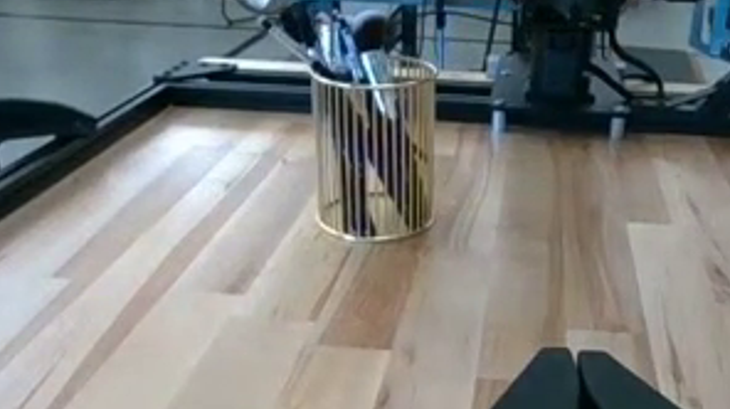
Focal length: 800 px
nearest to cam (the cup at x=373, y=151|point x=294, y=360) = point x=294, y=360
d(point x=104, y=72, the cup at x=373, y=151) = 359 cm
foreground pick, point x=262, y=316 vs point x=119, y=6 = point x=262, y=316
